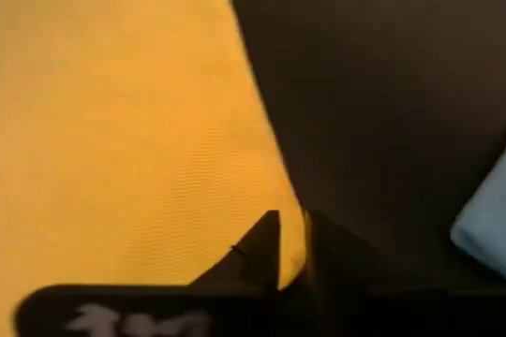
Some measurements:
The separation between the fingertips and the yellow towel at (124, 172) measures 11 cm.
